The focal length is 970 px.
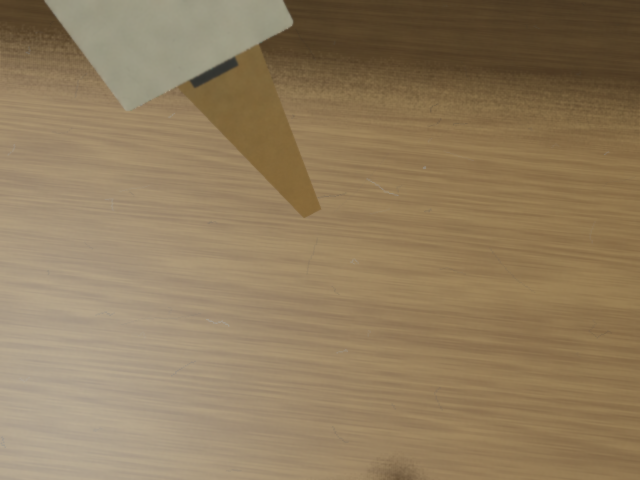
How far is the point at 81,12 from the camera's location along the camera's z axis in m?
0.21

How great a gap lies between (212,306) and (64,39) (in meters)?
0.23

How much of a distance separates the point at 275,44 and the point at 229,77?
36.3 centimetres

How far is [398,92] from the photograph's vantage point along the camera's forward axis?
23.10 inches

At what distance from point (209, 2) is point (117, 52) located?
0.077 ft

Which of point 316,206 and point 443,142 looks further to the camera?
point 443,142

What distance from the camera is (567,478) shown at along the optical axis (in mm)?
428

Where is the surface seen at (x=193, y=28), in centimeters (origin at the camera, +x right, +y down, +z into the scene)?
(-2.8, -4.8, 21.9)

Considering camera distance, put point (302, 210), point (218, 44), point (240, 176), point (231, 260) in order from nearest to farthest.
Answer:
point (218, 44)
point (302, 210)
point (231, 260)
point (240, 176)

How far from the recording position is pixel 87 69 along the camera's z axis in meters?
0.60

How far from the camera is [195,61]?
22.5 centimetres

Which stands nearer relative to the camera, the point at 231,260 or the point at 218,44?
the point at 218,44

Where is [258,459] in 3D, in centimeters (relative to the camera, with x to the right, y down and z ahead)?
(-2.7, 9.7, 43.2)

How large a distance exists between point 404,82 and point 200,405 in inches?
9.79

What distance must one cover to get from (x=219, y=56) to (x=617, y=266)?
33.4 centimetres

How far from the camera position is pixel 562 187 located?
1.769 feet

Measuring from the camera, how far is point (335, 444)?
437 mm

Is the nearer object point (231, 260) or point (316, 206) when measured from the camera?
point (316, 206)

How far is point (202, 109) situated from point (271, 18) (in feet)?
0.16

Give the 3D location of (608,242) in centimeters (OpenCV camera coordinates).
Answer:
(15.2, 0.1, 51.4)

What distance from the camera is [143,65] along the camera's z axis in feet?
0.73

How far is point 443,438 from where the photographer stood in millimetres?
440

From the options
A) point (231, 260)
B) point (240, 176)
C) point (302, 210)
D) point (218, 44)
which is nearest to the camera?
point (218, 44)
